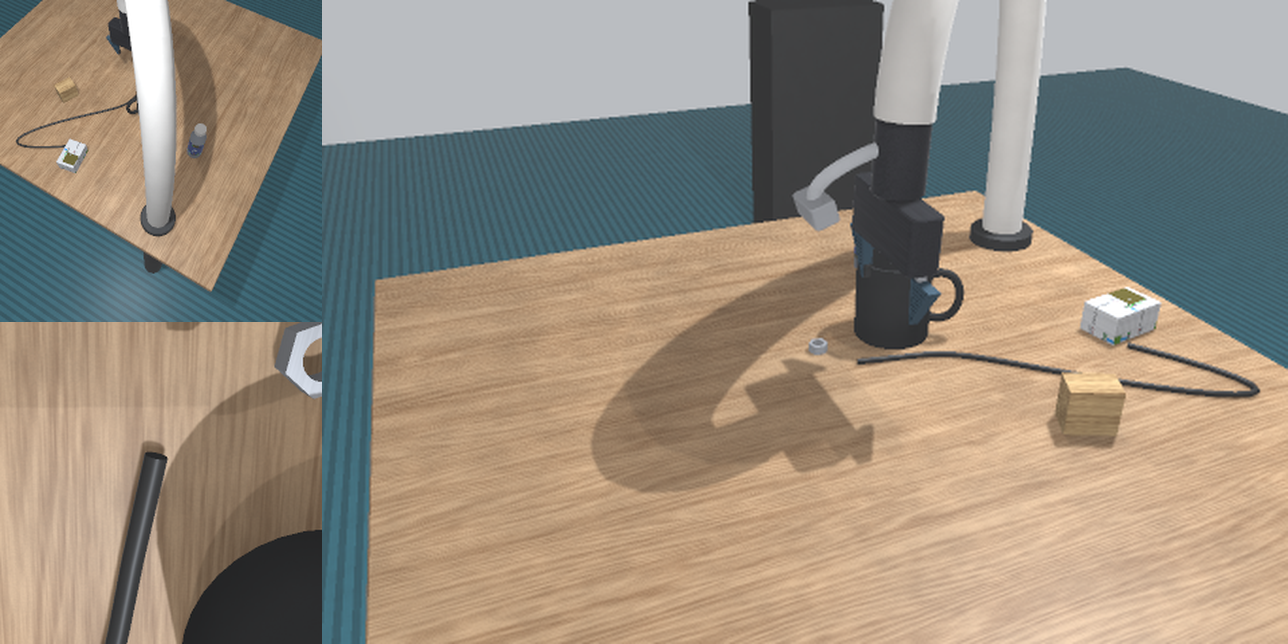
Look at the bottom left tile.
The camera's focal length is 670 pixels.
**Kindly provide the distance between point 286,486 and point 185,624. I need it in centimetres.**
Around 5.5 centimetres, point to point.

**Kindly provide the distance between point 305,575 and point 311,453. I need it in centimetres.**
Around 3.8 centimetres, point to point.

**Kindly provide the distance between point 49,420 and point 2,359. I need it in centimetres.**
Around 2.2 centimetres, point to point.

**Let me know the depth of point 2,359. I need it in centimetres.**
Roughly 18.5 centimetres.

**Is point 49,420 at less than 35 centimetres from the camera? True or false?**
true

